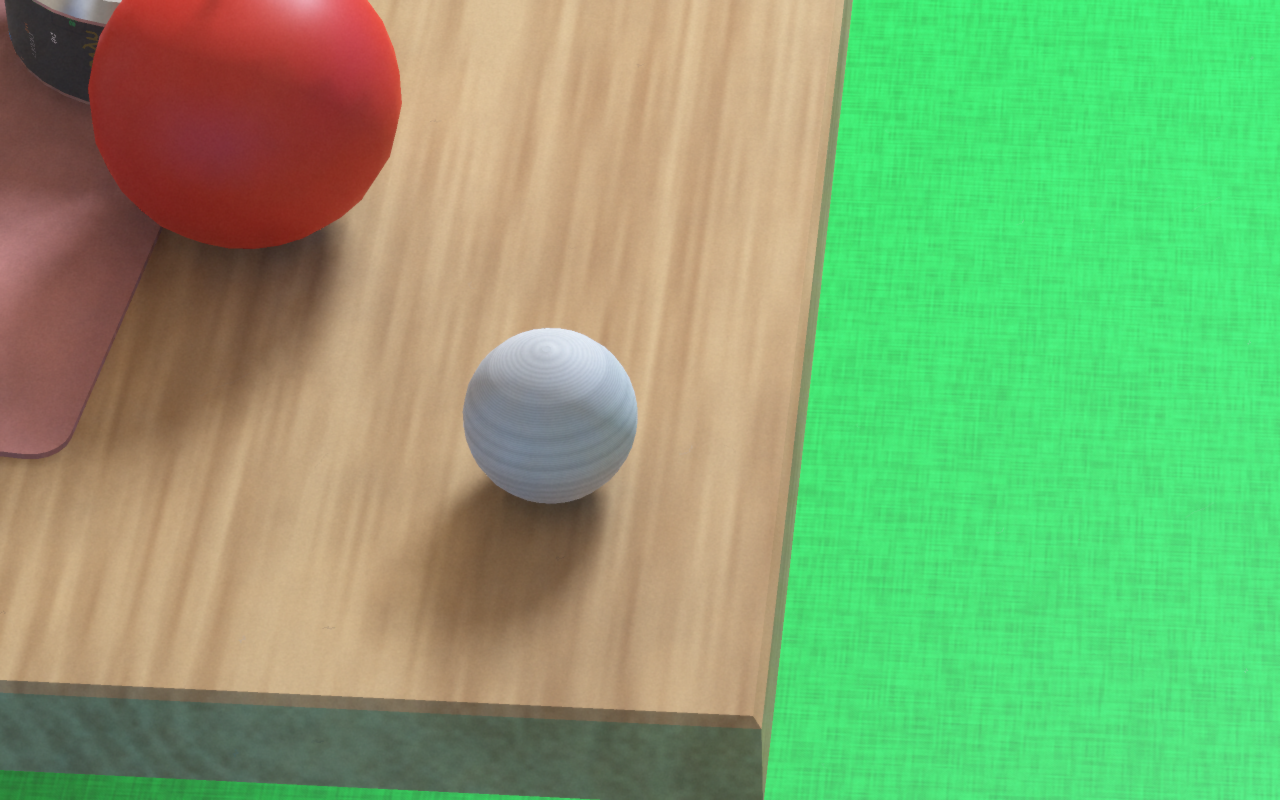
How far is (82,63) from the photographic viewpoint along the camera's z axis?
48.89 inches

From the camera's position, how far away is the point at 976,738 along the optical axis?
6.505 feet

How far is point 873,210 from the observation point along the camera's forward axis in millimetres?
2239

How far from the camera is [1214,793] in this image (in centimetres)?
195.6

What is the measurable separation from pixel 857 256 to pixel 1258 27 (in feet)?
0.83

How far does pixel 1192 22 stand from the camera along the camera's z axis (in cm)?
233.8

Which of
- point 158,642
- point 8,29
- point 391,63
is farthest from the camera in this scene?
point 8,29

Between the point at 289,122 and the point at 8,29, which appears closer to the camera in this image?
the point at 289,122

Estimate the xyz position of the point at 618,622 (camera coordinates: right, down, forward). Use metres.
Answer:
(-0.005, 0.050, 1.110)

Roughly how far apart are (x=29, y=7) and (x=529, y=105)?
12.7 cm

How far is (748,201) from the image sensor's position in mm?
1222

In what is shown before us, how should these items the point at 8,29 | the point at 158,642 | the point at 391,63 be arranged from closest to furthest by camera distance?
1. the point at 158,642
2. the point at 391,63
3. the point at 8,29

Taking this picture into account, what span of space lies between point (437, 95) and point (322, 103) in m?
0.09

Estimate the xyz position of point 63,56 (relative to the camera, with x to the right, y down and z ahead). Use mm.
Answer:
(-144, -86, 1244)

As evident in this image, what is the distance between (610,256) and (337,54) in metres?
0.09

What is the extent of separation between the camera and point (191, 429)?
116.4 cm

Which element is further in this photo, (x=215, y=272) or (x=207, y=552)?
(x=215, y=272)

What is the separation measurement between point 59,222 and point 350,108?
0.09 m

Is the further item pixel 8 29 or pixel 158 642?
pixel 8 29

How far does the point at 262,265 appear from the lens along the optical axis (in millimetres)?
1209

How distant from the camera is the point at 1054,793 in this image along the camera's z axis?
195.8 cm

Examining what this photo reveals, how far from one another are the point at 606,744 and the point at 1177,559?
99.2cm

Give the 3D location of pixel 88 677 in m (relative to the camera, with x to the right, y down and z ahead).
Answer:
(-0.122, 0.061, 1.101)
